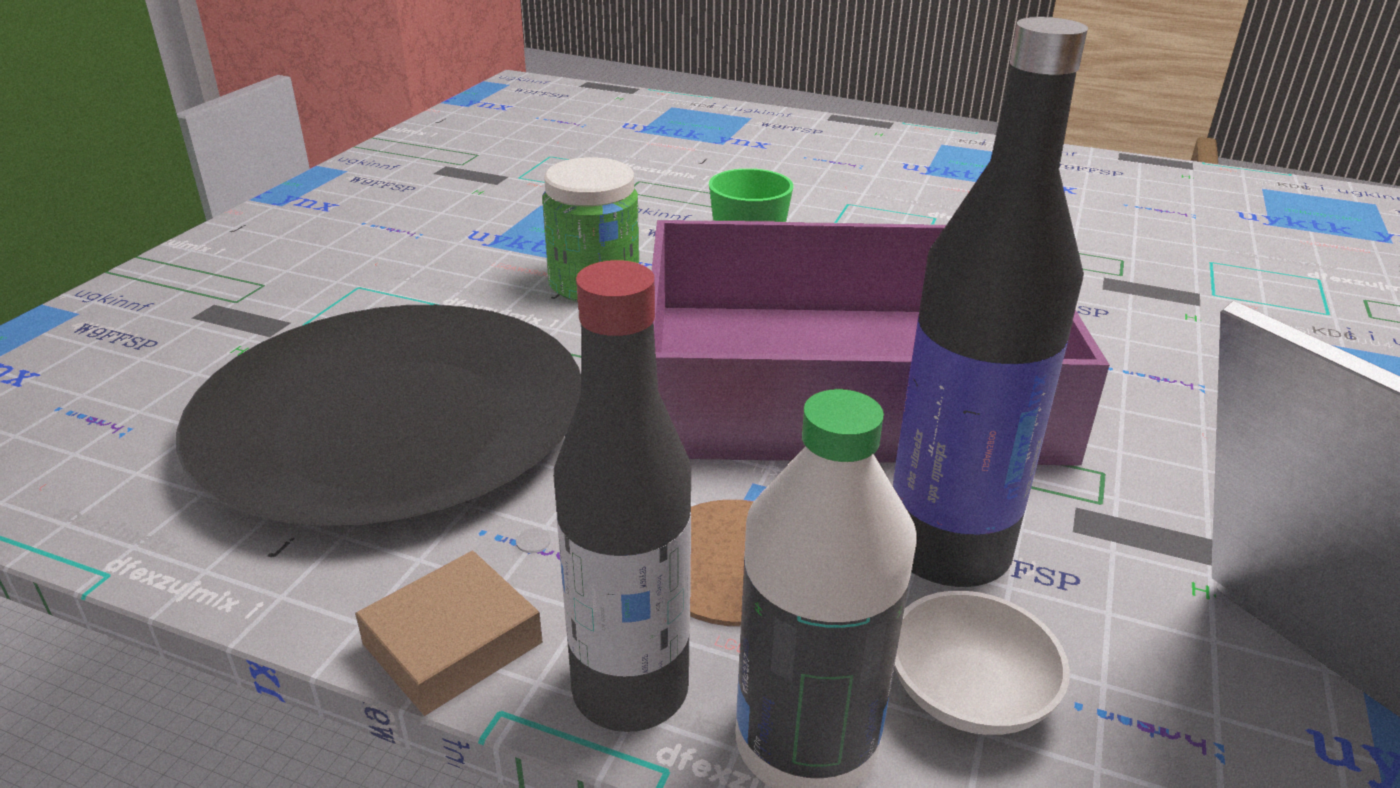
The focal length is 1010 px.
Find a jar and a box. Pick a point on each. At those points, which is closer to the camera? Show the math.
Jar: at (588, 218), depth ≈ 80.3 cm
Box: at (449, 630), depth ≈ 51.0 cm
Compare the depths: 51.0 < 80.3
Closer to the camera: box
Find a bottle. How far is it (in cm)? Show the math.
Position in the image: (623, 514)
Edge pixels: (555, 496), (690, 496)
Apparent span = 690 - 555 = 135 px
Actual span ≈ 5.7 cm
Depth = focal length · actual span / apparent span = 1010 · 5.7 / 135 = 42.6 cm
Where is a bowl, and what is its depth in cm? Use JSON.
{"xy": [980, 662], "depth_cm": 52.4}
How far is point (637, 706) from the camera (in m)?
0.48
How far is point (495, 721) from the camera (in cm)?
49.4
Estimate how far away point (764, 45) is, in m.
3.64
